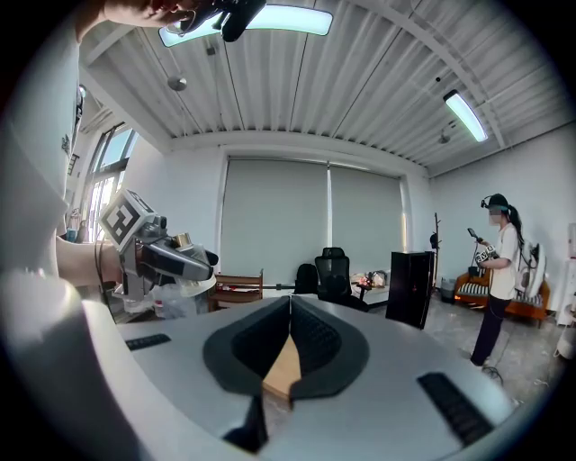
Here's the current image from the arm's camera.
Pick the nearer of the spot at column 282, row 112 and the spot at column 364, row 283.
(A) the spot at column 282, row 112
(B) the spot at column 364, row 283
A
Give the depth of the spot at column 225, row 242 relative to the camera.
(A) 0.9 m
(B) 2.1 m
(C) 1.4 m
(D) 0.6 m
B
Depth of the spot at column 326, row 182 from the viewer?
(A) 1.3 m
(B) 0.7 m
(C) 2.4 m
C
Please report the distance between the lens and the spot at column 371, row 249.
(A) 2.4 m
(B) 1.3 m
A
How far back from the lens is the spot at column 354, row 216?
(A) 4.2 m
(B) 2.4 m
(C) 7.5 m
B
